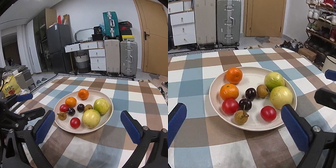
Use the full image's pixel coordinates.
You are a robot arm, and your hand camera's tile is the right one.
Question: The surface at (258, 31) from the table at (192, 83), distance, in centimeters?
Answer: 286cm

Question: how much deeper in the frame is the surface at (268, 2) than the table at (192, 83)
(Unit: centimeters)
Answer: 201cm

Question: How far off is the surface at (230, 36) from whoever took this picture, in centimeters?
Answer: 193cm

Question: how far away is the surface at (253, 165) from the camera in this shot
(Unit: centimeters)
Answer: 19cm

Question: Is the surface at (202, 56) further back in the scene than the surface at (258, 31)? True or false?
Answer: false

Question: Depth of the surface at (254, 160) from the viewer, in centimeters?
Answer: 20cm

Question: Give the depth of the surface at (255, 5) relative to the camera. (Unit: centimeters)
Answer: 230cm

